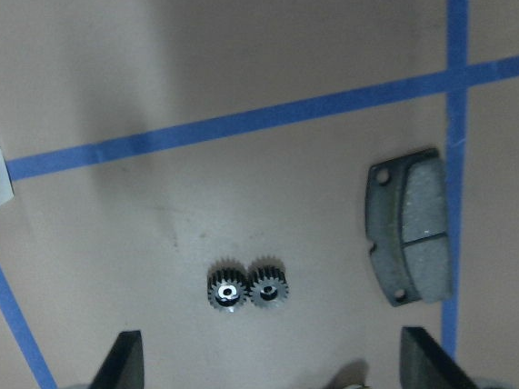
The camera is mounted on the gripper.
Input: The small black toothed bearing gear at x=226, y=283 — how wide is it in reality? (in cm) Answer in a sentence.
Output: Measured across, the small black toothed bearing gear at x=226, y=283 comes to 2.1 cm.
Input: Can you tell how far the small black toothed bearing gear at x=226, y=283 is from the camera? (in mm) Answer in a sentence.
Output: The estimated depth of the small black toothed bearing gear at x=226, y=283 from the camera is 221 mm.
